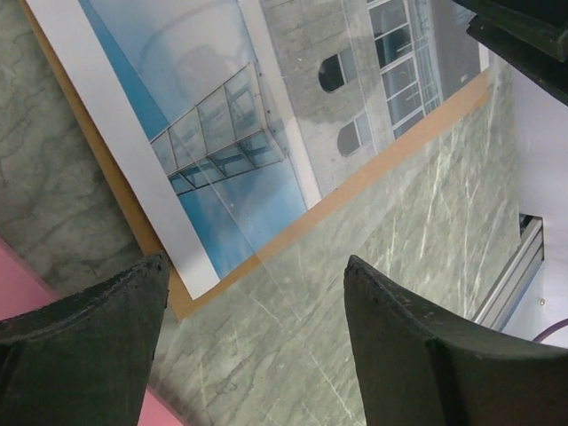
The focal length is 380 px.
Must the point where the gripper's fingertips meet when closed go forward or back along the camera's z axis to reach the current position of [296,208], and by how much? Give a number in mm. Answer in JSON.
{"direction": "forward", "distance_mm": 51}

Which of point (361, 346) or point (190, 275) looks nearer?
point (361, 346)

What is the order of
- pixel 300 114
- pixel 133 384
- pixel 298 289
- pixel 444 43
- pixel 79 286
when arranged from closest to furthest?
pixel 133 384 < pixel 79 286 < pixel 300 114 < pixel 298 289 < pixel 444 43

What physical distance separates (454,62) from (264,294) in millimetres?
218

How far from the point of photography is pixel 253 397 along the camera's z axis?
21.1cm

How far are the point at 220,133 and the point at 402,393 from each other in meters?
0.121

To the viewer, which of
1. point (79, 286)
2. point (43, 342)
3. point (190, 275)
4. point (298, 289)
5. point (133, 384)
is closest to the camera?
point (43, 342)

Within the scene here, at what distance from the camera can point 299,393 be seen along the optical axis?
23.8cm

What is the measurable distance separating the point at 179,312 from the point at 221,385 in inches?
2.17

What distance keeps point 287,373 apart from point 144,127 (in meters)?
0.162

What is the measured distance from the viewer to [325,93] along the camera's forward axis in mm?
200

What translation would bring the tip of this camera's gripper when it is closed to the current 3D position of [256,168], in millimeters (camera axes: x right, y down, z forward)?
(-2, -39, 30)

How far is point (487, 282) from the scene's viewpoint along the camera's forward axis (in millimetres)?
419

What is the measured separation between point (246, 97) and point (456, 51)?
0.631 ft

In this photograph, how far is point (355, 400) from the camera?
28.3 centimetres

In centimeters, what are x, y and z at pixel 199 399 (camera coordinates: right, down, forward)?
(-4.2, 9.2, 18.7)

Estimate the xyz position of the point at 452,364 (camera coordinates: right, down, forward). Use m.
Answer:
(0.027, 0.024, 0.061)

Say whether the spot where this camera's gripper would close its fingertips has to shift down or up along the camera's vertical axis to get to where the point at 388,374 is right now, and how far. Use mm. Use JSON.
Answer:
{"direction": "down", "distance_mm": 20}

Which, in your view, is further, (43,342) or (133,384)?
(133,384)

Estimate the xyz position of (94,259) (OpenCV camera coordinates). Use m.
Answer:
(-0.072, 0.018, 0.142)

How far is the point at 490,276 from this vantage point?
0.419m

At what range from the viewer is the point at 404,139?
25.7cm

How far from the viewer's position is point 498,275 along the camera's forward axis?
1.427 ft

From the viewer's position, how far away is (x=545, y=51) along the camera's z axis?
165 mm

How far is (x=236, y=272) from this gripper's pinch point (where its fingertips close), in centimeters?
3.8

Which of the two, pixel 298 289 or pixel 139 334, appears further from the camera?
pixel 298 289

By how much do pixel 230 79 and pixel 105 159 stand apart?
6.2 centimetres
